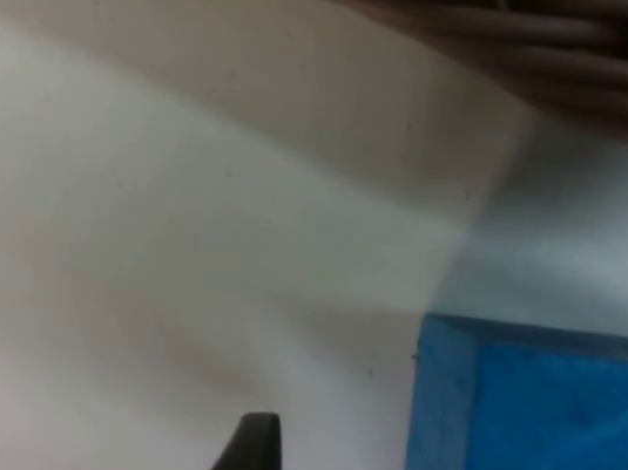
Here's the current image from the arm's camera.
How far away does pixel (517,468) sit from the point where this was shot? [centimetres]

I'd say 10.5 centimetres.

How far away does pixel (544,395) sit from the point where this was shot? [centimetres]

I'd say 10.6 centimetres.

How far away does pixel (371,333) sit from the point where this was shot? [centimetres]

I'd say 14.4 centimetres.

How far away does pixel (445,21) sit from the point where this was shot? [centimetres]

I'd say 8.3 centimetres.

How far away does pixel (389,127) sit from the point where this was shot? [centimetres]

I'd say 14.5 centimetres.

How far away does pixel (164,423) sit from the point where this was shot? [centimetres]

I'd say 14.4 centimetres.

